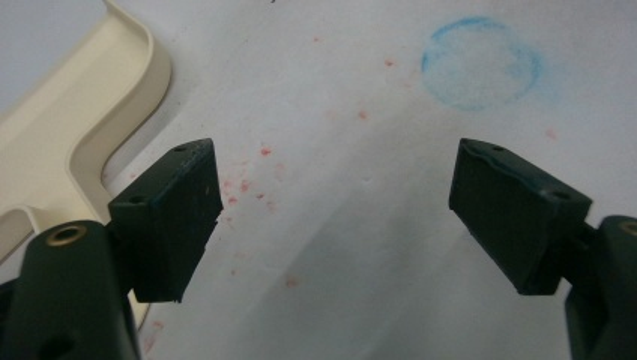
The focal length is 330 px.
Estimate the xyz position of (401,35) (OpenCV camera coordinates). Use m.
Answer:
(0.039, -0.068, 0.153)

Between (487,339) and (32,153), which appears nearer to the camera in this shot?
(487,339)

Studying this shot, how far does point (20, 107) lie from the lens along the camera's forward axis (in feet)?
0.67

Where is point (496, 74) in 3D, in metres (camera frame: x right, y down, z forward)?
(0.073, -0.044, 0.133)

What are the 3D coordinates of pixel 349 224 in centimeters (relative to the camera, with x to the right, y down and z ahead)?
(1.2, 1.7, 12.5)

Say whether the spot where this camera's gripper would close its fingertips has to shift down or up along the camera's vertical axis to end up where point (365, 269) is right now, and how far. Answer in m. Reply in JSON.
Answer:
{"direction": "down", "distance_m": 0.037}

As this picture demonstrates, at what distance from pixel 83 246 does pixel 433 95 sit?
0.13m

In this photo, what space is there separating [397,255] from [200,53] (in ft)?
0.50

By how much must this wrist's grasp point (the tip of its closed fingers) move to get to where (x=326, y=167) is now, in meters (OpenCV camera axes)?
(-0.001, -0.001, 0.029)

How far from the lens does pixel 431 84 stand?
139mm

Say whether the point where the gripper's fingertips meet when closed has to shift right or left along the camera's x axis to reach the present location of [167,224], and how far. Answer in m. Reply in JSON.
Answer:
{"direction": "left", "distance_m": 0.040}

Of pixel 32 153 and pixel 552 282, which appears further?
pixel 32 153

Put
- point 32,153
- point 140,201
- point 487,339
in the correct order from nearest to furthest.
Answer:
point 140,201, point 487,339, point 32,153

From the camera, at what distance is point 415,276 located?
11.2cm

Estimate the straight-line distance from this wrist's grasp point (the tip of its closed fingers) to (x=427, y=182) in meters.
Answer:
0.04

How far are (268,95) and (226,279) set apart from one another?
8.8 cm

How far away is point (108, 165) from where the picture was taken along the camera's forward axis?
0.17m

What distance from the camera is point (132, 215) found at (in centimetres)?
7.0

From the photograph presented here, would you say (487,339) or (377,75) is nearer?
(487,339)

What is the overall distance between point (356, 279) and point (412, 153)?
5.3cm

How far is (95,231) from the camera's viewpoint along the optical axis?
0.07 metres

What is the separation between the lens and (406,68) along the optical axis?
145mm

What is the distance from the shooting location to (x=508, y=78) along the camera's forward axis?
0.430 ft

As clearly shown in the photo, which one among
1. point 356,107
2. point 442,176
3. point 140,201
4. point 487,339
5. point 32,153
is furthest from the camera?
point 32,153

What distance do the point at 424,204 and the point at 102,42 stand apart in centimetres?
22.0

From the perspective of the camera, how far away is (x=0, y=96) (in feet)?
0.72

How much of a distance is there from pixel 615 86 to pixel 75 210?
0.24 meters
